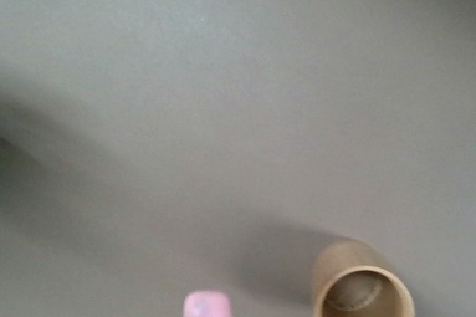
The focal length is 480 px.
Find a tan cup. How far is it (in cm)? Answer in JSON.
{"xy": [362, 306], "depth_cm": 49.7}
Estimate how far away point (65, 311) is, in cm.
53.7
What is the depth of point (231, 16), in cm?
48.2
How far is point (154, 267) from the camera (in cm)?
52.4
